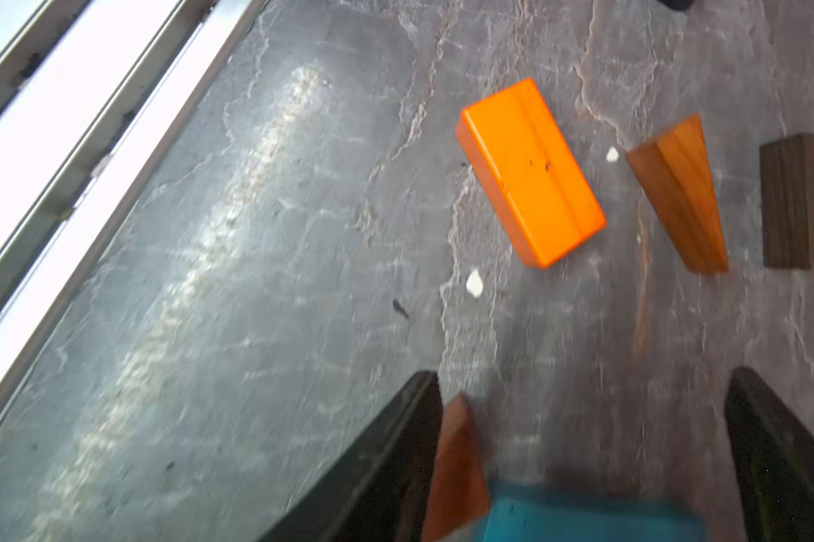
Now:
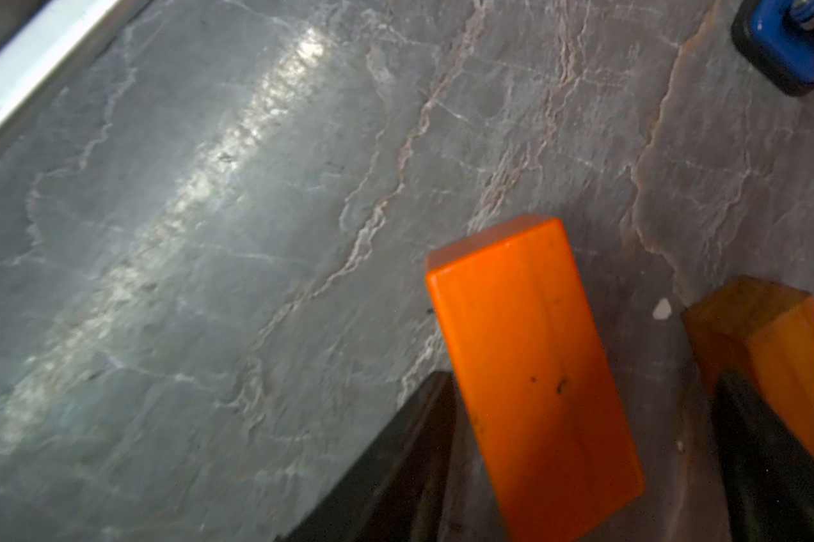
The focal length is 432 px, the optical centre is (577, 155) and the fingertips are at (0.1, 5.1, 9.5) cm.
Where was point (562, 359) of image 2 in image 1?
[546, 151]
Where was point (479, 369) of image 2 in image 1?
[498, 156]
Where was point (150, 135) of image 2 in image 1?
[283, 76]
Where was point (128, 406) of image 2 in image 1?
[297, 230]
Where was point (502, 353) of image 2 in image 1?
[510, 148]
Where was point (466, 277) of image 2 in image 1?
[484, 113]
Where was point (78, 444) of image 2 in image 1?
[274, 252]
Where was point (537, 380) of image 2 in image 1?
[533, 162]
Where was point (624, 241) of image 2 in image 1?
[579, 114]
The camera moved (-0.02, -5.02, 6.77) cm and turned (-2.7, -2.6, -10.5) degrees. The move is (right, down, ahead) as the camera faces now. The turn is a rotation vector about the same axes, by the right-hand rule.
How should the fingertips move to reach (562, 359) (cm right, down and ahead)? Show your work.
In image 1: (546, 151)
Lens distortion: small
Without the rotation = (546, 151) rotated by (2.7, 2.6, 10.5) degrees = (569, 127)
Disparity in y = 127 − 359 = -232 px
Pixels from centre = 127 − 155 = -28 px
Depth = (focal length × move down − pixels from centre × move ahead) / disparity = (432 × (-5.02) − (-28) × 6.77) / (-232) = (-2168.64 − (-189.56)) / (-232) = -1979.08 / (-232) = 8.5 cm
Right of the camera ≈ -0.3 cm
Down from the camera ≈ 3.8 cm
From the fingertips = (right, down, depth) − fingertips = (-0.3, 3.8, 8.5) − (0.1, 5.1, 9.5) = (-0.4, -1.3, -1.0) cm
Is that point where the fingertips would close? maybe
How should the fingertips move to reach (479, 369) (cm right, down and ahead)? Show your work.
In image 1: (498, 156)
Lens distortion: small
Without the rotation = (498, 156) rotated by (2.7, 2.6, 10.5) degrees = (521, 123)
Disparity in y = 123 − 369 = -246 px
Pixels from centre = 123 − 155 = -32 px
Depth = (focal length × move down − pixels from centre × move ahead) / disparity = (432 × (-5.02) − (-32) × 6.77) / (-246) = (-2168.64 − (-216.64)) / (-246) = -1952 / (-246) = 7.9 cm
Right of the camera ≈ -1.8 cm
Down from the camera ≈ 3.7 cm
From the fingertips = (right, down, depth) − fingertips = (-1.8, 3.7, 7.9) − (0.1, 5.1, 9.5) = (-1.9, -1.4, -1.6) cm
Is that point where the fingertips would close? no
